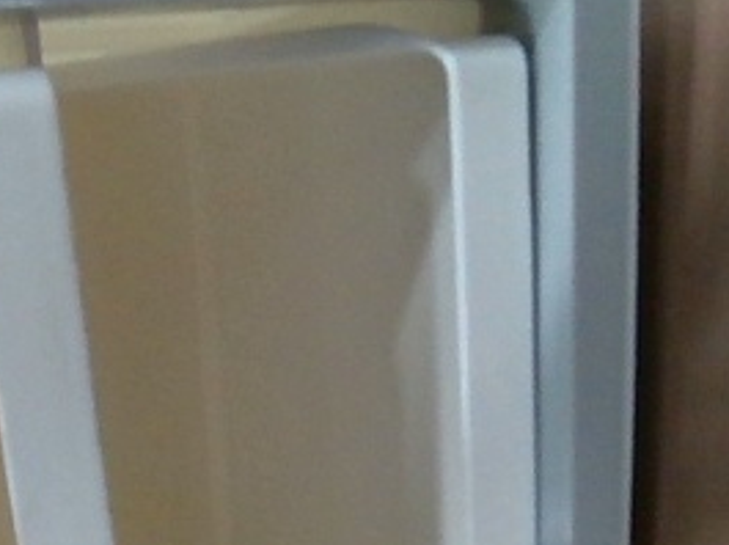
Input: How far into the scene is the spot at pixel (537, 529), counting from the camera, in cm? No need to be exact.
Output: It's about 17 centimeters away.
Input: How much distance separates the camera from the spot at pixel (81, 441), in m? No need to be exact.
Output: It's roughly 0.12 meters from the lens.
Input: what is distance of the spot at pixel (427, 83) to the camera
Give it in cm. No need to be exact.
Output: Looks like 16 centimeters.
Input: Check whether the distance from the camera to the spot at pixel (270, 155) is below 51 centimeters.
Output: Yes.
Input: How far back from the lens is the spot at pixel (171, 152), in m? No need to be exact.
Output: Approximately 0.25 meters.
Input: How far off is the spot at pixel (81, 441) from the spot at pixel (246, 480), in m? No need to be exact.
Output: About 0.15 meters, straight-line.
